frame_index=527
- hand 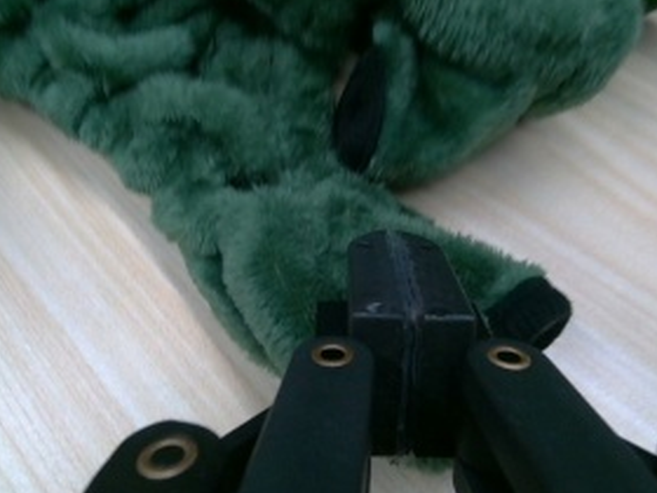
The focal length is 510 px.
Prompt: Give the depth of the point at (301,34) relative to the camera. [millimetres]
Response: Roughly 154 mm

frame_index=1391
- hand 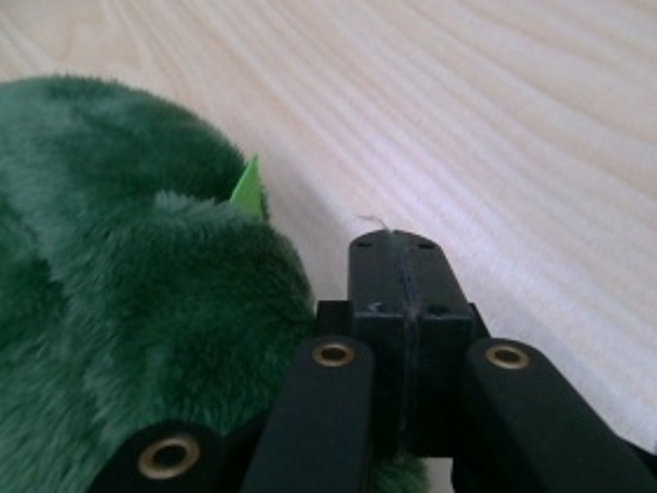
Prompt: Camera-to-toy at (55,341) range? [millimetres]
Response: Roughly 101 mm

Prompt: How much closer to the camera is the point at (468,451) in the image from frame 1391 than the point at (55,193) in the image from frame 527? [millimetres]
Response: 92 mm

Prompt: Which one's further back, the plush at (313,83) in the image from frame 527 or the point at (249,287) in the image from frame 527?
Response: The plush at (313,83) in the image from frame 527

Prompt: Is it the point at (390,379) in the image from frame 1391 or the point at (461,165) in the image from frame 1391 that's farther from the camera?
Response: The point at (461,165) in the image from frame 1391

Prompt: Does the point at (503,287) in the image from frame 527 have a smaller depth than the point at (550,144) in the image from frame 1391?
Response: Yep

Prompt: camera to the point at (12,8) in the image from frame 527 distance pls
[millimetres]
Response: Roughly 158 mm

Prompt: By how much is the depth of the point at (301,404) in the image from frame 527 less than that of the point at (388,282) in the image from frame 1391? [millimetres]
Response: 26 mm

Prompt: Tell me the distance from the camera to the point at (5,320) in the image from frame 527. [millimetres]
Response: Roughly 144 mm

